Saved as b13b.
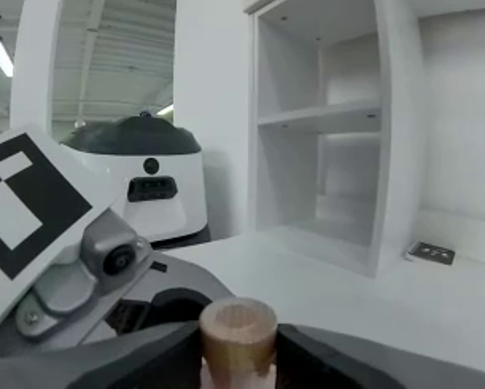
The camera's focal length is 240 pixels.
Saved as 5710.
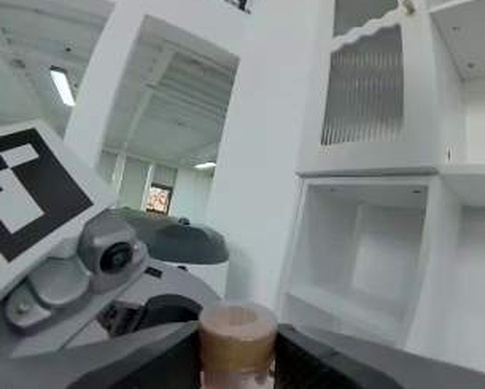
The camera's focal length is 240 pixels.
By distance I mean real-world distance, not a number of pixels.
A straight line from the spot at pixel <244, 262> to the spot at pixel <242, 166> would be 53.6 centimeters long.
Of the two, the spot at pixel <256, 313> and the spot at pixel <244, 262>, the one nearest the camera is the spot at pixel <256, 313>.
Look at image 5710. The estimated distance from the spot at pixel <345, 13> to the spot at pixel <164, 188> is 475.4 centimeters.
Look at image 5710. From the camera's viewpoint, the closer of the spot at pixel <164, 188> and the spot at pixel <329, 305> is the spot at pixel <329, 305>.
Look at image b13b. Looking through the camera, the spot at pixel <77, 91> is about 391.4 centimeters away.
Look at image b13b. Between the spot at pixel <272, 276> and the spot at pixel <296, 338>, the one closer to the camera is the spot at pixel <296, 338>.
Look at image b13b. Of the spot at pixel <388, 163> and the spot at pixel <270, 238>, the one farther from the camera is the spot at pixel <270, 238>.
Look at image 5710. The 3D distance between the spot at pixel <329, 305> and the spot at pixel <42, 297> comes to 45.1 centimeters.
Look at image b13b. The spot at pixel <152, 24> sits 246.6 centimeters from the camera.
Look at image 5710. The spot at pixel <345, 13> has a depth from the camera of 50.1 centimeters.
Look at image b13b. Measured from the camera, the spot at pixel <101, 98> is 459.6 centimeters away.
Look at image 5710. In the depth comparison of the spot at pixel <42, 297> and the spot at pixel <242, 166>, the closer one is the spot at pixel <42, 297>.
